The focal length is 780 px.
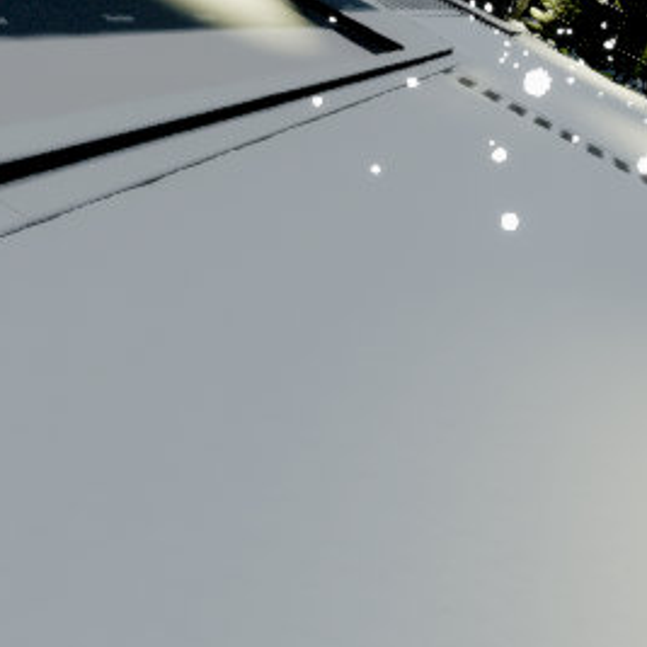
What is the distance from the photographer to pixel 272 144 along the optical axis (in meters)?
8.74

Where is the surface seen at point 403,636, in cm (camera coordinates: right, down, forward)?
(37, 145, 371)

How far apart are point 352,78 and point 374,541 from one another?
9.92 metres

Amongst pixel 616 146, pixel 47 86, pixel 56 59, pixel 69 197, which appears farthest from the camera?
pixel 616 146

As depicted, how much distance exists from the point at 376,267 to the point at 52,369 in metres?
3.64

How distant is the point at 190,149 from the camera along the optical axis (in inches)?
288

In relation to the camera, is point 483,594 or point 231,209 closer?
point 483,594

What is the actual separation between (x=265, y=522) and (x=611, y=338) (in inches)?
220

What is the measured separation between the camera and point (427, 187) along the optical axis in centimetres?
993

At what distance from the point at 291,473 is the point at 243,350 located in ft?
3.51

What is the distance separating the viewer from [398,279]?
712 centimetres

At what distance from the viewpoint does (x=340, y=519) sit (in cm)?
417

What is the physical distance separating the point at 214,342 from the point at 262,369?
1.17 feet

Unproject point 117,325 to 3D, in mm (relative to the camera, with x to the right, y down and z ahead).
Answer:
(-1245, 5, 4687)

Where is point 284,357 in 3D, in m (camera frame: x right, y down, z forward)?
(-0.26, 0.22, 5.22)

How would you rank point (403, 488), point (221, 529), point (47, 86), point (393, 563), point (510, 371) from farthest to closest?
point (47, 86), point (510, 371), point (403, 488), point (393, 563), point (221, 529)

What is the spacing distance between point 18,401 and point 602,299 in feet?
23.8

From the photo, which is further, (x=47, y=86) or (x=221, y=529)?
(x=47, y=86)

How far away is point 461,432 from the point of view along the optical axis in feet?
17.8

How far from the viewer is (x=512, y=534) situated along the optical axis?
15.5 feet

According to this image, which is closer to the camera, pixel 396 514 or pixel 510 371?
pixel 396 514

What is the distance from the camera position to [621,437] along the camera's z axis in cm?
642

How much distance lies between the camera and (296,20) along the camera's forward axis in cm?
1616
